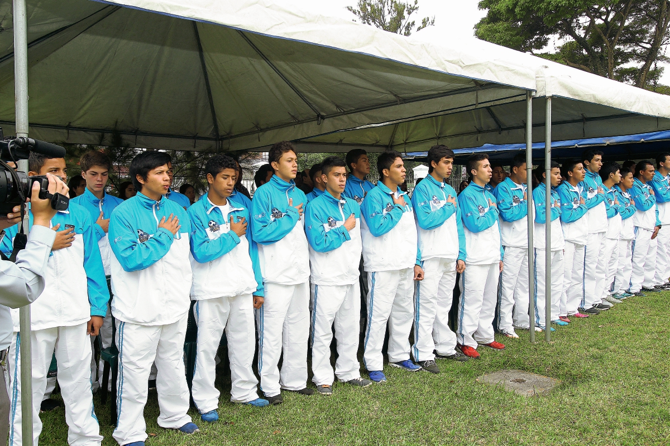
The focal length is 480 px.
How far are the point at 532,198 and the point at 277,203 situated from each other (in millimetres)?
2609

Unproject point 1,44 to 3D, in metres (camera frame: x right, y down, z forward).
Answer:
(-2.56, -1.38, 3.73)

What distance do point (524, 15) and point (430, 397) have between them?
63.4ft

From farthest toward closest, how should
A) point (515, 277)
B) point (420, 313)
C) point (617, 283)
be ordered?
1. point (617, 283)
2. point (515, 277)
3. point (420, 313)

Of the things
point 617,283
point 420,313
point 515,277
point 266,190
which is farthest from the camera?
point 617,283

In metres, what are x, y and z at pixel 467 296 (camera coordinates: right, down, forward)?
(1.29, 0.72, 4.74)

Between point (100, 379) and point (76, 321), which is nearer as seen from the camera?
point (76, 321)

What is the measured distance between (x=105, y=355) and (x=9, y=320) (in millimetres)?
1585

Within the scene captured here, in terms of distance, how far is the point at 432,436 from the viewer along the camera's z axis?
10.1 feet

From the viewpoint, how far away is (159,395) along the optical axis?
3.13 meters

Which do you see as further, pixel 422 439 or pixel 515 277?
pixel 515 277

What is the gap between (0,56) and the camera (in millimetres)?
3967

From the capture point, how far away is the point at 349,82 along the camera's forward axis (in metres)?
4.82

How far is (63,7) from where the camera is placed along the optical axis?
366 centimetres

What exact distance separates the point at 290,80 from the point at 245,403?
3289 millimetres

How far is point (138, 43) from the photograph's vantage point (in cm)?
481

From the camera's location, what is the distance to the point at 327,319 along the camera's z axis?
3.85 m

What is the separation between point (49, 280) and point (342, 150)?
6.27 m

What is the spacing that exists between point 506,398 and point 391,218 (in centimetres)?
161

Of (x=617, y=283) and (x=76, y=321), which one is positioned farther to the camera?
(x=617, y=283)

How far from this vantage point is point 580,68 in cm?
1916

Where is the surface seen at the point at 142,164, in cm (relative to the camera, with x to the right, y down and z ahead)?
(-119, -36, 301)

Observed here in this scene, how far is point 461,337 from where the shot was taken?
4.76m
